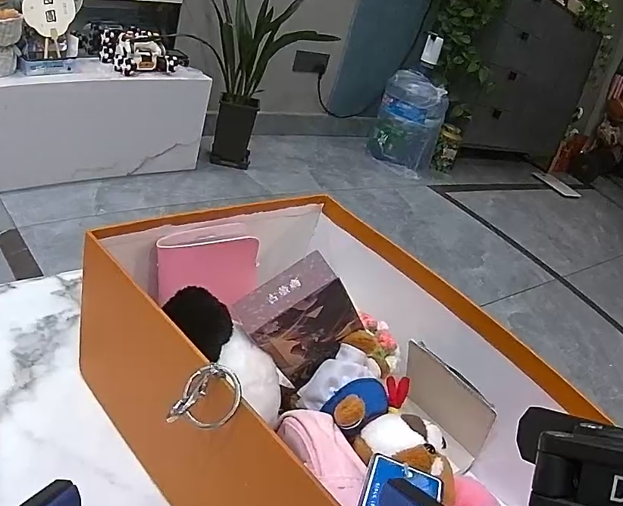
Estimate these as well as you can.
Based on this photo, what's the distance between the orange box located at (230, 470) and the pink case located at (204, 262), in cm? 16.0 centimetres
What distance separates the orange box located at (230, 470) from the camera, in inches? 9.7 inches
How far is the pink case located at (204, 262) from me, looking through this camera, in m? 0.371 metres
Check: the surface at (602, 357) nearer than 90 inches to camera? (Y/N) Y
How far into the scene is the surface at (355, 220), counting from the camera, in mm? 445 millimetres
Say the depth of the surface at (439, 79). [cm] 229.7 centimetres
